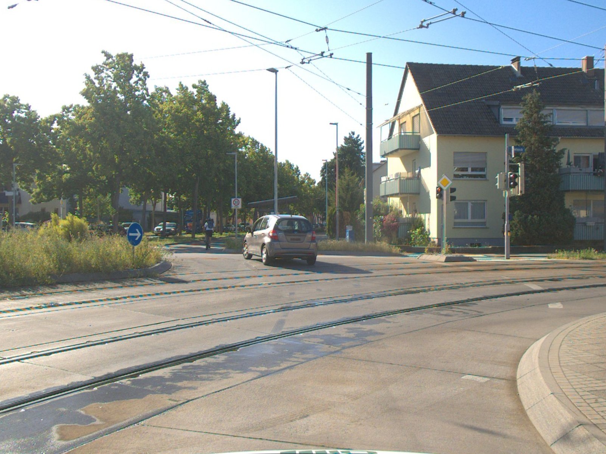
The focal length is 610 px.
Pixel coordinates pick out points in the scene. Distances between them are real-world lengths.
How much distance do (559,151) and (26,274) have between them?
28.1 metres

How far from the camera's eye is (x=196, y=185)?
53516 mm

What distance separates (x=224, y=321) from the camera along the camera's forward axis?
9.26 meters

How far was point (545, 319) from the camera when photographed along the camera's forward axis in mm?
9596

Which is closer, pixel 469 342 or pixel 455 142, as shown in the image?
pixel 469 342

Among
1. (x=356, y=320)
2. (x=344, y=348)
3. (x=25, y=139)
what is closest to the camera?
(x=344, y=348)

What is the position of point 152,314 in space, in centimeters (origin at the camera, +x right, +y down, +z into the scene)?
(-238, 132, 961)

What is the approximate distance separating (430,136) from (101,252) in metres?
26.6

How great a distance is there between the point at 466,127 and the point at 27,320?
31.7 metres

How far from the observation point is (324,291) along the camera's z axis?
12744 mm

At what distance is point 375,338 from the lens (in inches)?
320

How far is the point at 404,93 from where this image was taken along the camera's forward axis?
141 feet

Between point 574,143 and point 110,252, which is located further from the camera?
point 574,143

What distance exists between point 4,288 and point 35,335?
17.9 feet

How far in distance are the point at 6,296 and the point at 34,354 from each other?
16.8 feet

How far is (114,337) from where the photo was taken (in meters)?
7.80

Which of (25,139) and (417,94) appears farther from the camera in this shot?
(25,139)

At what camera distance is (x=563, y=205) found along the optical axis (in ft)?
108

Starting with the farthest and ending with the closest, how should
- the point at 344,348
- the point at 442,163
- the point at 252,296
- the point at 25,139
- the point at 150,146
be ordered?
the point at 25,139 > the point at 150,146 > the point at 442,163 > the point at 252,296 > the point at 344,348

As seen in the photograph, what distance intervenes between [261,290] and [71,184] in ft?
173

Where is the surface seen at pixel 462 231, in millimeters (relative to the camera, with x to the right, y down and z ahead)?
(9556, 250, 36709)

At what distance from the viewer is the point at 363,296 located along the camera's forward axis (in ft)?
39.7

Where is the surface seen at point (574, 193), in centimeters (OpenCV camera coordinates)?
(1665, -198, 3767)
